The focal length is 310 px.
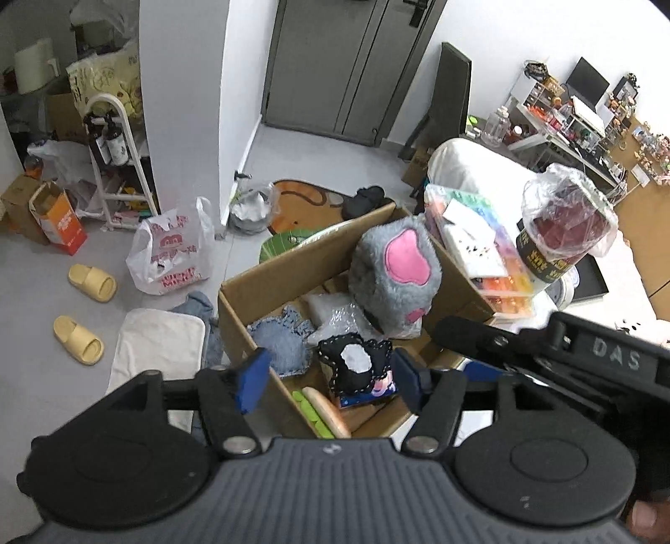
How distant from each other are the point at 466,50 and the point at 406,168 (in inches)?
32.91

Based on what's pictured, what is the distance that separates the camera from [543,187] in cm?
32.6

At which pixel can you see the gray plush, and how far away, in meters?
[396,272], 0.255 meters

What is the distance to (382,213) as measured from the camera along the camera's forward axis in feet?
0.99

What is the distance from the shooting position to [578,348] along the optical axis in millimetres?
88

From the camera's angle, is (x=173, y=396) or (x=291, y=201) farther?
(x=291, y=201)

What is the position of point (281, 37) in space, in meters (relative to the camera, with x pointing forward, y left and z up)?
(1.241, 0.258, 1.264)

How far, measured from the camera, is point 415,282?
0.857 ft

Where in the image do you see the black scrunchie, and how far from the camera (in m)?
(356, 368), 0.251 m

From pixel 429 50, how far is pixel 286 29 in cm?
75.5

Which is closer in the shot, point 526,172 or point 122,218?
point 122,218

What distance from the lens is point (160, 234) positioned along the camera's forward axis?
88.6cm

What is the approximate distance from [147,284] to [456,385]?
0.99 metres

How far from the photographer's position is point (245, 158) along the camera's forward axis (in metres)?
1.38

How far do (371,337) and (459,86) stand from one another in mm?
1386

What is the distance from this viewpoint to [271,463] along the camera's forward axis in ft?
0.17

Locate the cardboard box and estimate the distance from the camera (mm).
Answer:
(268, 289), 265 mm

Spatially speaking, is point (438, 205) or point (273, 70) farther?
point (273, 70)

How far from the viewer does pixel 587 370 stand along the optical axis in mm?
81

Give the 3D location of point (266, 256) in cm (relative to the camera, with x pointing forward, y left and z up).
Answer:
(119.7, 25.0, 9.1)
